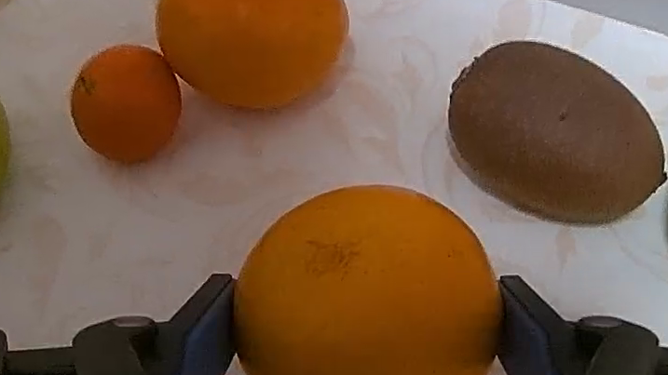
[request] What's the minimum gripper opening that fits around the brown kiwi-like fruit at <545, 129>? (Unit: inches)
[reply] My estimate is 1.8 in.
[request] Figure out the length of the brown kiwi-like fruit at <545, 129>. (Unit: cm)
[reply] It measures roughly 6.5 cm.
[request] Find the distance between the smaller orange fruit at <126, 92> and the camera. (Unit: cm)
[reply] Maybe 20.1 cm.
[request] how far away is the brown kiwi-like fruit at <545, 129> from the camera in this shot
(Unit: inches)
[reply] Somewhere near 7.1 in.
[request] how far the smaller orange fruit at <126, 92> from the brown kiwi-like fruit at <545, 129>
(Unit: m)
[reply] It's about 0.121 m.
